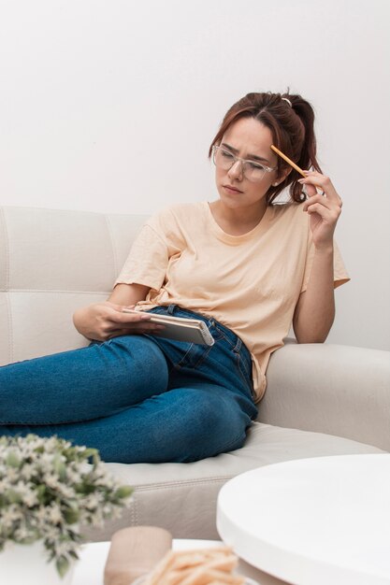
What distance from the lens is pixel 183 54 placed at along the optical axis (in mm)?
2324

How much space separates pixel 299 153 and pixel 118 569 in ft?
4.67

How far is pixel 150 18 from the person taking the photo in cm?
227

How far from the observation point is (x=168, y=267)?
76.4 inches

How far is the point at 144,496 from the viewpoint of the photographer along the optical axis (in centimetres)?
127

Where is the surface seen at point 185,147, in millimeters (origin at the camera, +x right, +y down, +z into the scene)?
(-28, -440, 2363)

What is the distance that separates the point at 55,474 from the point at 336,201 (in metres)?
1.33

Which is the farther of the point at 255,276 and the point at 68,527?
the point at 255,276

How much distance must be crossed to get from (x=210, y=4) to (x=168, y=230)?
834 mm

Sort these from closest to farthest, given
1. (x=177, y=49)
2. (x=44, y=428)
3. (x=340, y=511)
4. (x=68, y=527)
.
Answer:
(x=68, y=527), (x=340, y=511), (x=44, y=428), (x=177, y=49)

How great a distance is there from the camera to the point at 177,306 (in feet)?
6.09

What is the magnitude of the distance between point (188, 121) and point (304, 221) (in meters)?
0.59

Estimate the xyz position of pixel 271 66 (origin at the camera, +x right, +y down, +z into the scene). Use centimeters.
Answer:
(24, -72, 247)

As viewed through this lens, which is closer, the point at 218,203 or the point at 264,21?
the point at 218,203

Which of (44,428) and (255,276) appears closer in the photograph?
(44,428)

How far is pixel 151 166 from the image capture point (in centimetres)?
231

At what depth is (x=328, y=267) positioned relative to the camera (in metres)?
1.87

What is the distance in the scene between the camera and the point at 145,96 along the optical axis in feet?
7.45

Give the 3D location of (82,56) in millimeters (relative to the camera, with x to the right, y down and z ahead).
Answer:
(-312, -656, 2170)

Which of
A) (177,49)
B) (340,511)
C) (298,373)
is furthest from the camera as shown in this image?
(177,49)

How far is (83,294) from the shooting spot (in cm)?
194

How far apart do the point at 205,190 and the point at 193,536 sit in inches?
52.3

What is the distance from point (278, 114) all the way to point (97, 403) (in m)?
0.89
